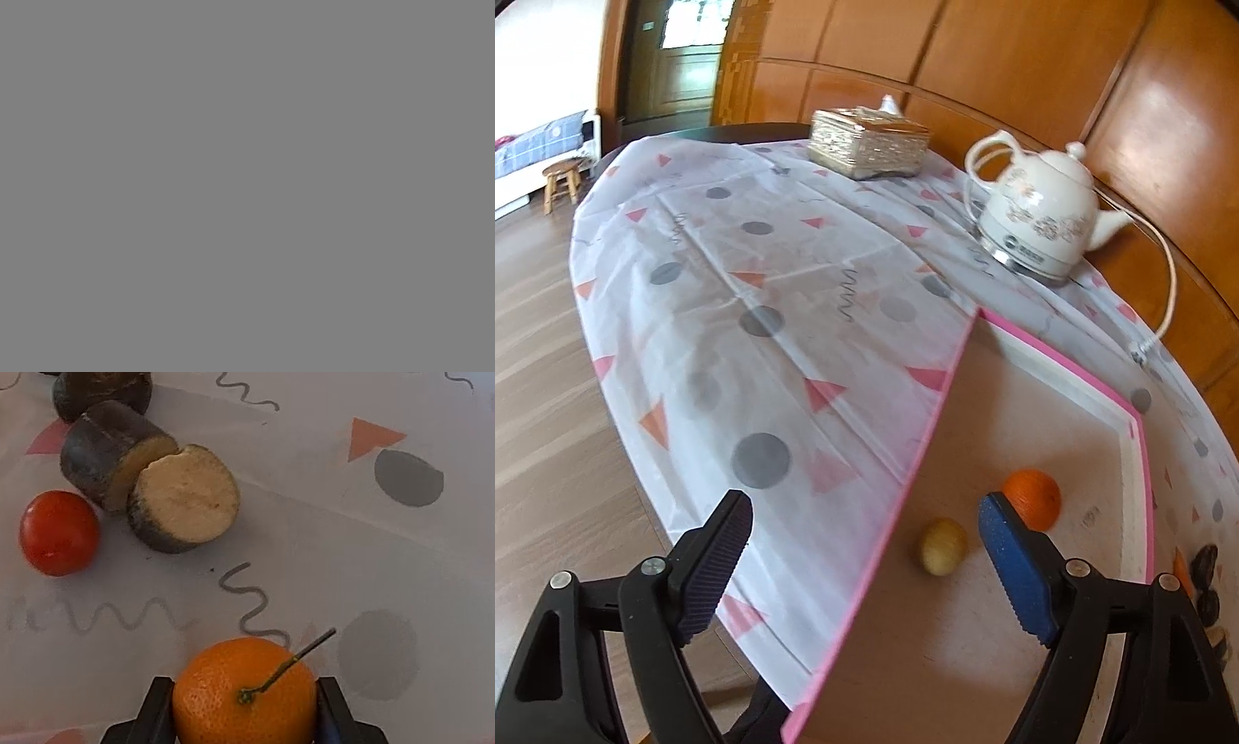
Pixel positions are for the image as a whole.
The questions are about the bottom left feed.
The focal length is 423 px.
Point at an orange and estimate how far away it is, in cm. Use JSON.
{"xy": [246, 722], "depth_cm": 10.0}
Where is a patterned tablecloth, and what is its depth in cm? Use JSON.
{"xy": [459, 509], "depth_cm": 16.1}
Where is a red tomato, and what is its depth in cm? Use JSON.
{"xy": [59, 533], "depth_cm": 12.7}
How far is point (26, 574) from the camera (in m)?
0.142
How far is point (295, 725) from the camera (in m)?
0.103
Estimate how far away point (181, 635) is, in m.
0.138
